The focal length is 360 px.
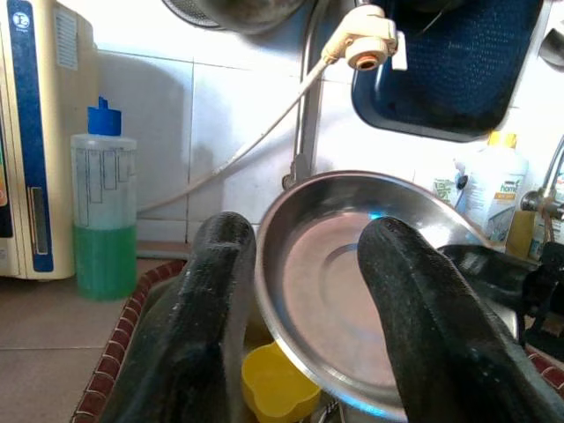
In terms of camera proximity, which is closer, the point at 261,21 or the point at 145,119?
the point at 261,21

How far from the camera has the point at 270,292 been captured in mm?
215

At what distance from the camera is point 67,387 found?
25.1 cm

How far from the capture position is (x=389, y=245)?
0.08 meters

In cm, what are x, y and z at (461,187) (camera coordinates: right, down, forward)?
(24.6, -3.3, 49.7)

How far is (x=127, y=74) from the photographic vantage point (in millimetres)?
481

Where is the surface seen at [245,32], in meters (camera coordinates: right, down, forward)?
(-0.051, -0.227, 0.449)

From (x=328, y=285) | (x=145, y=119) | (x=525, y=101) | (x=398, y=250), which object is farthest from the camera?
(x=525, y=101)

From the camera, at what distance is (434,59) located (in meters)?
0.51

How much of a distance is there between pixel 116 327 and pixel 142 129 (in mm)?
286

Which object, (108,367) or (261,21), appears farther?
(261,21)

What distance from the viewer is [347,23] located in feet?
1.09

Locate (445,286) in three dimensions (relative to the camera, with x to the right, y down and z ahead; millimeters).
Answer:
(30, 14, 66)

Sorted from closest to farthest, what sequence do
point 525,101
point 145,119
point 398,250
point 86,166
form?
point 398,250 < point 86,166 < point 145,119 < point 525,101

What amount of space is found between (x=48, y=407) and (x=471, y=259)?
304 millimetres

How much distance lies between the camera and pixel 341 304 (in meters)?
0.23

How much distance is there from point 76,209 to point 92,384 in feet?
0.54

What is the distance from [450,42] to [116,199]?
49.1cm

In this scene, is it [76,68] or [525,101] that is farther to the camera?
[525,101]

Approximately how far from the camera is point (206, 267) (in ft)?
0.23

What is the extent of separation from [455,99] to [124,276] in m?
0.52

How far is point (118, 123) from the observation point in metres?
0.35

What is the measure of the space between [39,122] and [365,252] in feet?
1.11
